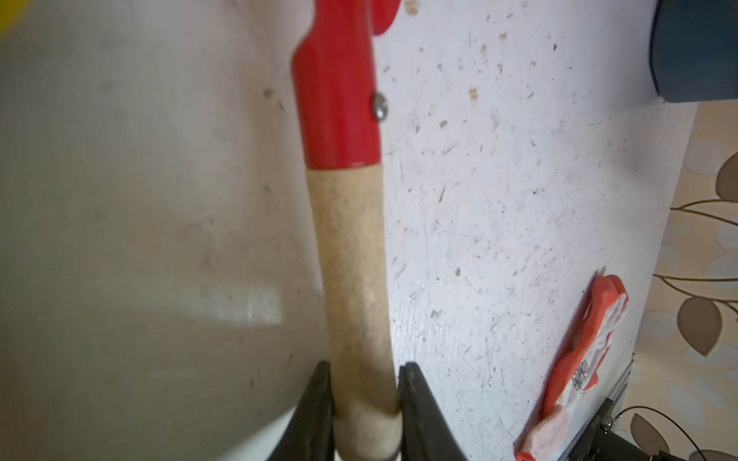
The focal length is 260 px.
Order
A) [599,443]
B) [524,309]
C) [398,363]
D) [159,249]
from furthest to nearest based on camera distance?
1. [599,443]
2. [524,309]
3. [398,363]
4. [159,249]

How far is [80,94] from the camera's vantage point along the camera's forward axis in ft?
0.165

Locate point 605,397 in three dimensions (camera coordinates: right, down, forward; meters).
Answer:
(0.444, 0.292, 0.479)

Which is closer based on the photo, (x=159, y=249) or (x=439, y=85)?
(x=159, y=249)

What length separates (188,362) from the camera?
7.1 centimetres

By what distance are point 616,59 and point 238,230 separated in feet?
0.992

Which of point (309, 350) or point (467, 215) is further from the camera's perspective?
point (467, 215)

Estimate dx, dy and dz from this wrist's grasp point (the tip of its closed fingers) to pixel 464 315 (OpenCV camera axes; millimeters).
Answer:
(54, -5, 50)

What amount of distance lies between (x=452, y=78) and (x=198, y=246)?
0.356ft

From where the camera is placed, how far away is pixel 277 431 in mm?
91

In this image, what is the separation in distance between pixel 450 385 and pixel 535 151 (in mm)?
141

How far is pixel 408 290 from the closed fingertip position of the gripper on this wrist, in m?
0.037

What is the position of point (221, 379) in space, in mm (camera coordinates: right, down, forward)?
(-44, 42, 77)

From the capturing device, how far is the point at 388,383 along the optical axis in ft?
0.256

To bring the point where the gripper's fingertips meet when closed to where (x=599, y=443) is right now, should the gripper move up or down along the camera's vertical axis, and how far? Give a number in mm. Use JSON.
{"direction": "down", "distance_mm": 266}

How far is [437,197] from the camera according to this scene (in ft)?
0.377

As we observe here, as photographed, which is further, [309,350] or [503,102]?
[503,102]

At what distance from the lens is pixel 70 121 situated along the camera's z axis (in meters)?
0.050

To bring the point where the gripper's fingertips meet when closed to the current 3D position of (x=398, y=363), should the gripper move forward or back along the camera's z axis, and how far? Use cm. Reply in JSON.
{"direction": "forward", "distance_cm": 2.5}

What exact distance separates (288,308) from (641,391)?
91.6 cm

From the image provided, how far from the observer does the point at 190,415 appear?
0.074 meters

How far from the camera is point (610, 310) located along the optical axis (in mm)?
268

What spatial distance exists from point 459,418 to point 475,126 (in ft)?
0.541

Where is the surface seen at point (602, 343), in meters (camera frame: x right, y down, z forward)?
(0.262, 0.119, 0.287)

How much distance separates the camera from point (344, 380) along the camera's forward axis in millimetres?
75

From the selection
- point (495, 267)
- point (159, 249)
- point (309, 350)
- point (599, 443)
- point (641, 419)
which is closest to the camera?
point (159, 249)

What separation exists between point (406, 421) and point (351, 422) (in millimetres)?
16
